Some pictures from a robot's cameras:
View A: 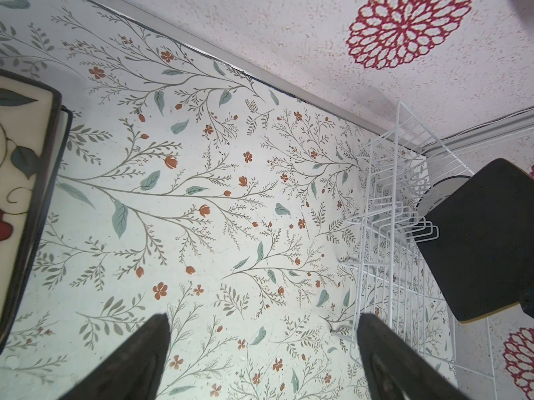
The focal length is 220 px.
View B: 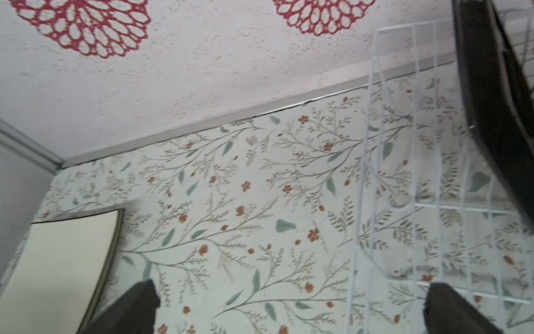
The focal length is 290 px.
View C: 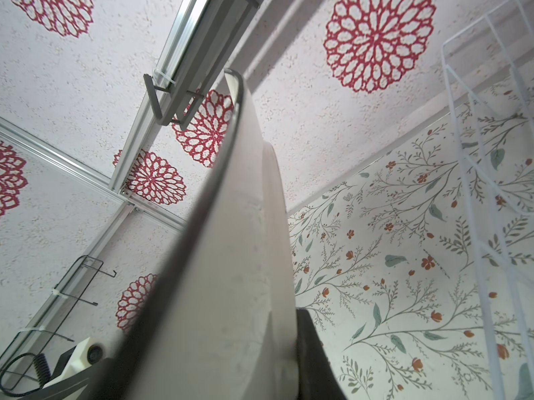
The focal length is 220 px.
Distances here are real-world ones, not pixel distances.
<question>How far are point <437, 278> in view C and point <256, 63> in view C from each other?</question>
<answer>The distance is about 43.5 cm.</answer>
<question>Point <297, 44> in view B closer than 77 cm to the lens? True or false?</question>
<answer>true</answer>
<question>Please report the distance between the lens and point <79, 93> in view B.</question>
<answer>Close to 60.4 cm.</answer>
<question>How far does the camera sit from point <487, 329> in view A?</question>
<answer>Roughly 57.8 cm from the viewpoint.</answer>
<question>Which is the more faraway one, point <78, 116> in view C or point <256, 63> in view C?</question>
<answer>Point <78, 116> in view C.</answer>
